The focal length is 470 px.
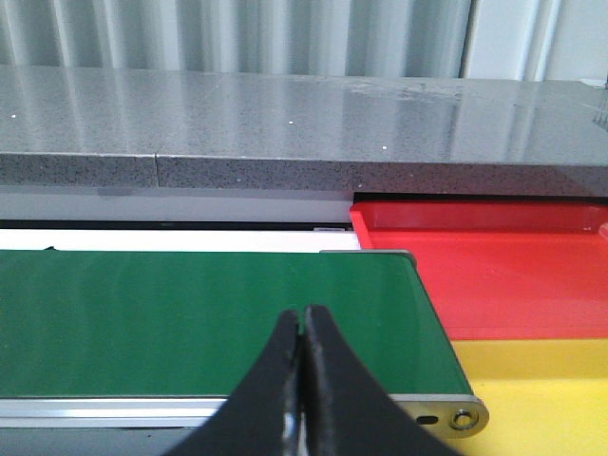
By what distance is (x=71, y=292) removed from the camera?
326mm

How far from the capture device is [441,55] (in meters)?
1.024

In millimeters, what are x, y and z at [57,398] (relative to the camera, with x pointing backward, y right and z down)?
(-244, -126, 94)

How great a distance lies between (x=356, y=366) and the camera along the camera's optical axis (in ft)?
0.279

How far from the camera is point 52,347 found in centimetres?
27.6

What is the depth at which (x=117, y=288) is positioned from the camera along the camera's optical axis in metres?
0.331

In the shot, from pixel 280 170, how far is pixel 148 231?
174 mm

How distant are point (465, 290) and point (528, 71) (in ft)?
2.531

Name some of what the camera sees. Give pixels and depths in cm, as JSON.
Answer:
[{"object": "red tray", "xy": [494, 267], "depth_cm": 49.1}, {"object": "yellow tray", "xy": [541, 389], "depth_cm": 34.0}]

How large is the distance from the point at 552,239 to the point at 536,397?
0.268 metres

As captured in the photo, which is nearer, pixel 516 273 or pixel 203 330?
pixel 203 330

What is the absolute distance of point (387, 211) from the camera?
548 mm

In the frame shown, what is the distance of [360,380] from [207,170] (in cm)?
45.5

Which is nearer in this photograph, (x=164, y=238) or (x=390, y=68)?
(x=164, y=238)

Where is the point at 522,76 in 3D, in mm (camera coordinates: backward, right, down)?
(-1032, 483, -307)

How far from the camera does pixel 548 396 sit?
1.097ft

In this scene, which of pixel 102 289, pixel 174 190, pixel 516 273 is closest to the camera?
pixel 102 289

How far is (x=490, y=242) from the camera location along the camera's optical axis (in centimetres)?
53.9
